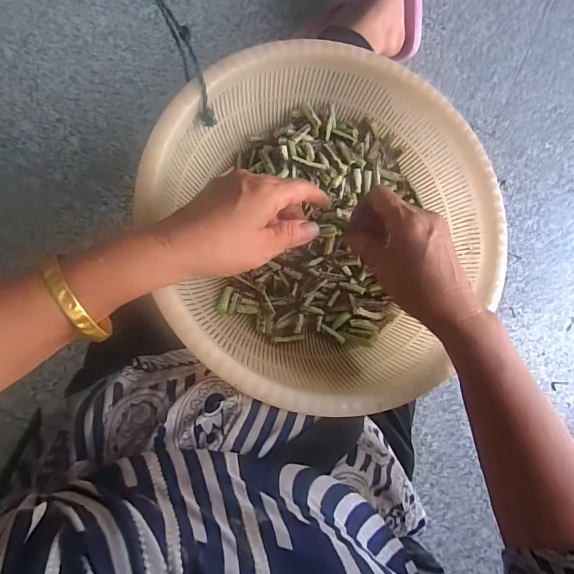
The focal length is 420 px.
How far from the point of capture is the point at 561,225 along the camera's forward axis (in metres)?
0.800

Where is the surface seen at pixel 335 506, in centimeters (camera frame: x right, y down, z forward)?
(3.0, 13.0, 26.1)

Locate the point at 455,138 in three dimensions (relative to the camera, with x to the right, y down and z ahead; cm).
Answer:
(15.5, -13.7, 37.4)

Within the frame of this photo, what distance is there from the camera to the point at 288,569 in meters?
0.194

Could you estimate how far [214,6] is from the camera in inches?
28.51

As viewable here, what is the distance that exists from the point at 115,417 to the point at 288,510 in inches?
6.00

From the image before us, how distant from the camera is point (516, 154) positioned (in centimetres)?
78.9

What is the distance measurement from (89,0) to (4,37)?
153 millimetres

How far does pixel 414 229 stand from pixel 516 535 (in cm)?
21.1

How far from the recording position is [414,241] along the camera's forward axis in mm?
301

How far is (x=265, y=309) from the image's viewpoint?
40.7cm

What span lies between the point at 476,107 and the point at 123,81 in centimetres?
65.0

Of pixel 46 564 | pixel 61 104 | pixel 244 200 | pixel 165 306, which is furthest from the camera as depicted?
pixel 61 104

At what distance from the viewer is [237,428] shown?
12.07 inches

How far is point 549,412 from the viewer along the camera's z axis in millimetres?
281

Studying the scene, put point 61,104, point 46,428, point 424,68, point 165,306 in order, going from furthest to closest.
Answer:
1. point 424,68
2. point 61,104
3. point 46,428
4. point 165,306

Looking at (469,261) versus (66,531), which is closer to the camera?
(66,531)

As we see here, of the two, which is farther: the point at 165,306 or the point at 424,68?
the point at 424,68

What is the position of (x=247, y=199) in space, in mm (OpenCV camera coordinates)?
(-25, -56, 266)

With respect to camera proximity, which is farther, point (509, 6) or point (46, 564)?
point (509, 6)

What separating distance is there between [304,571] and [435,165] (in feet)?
1.171

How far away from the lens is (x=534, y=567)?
0.892 feet

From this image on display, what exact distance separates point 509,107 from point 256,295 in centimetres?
70.2
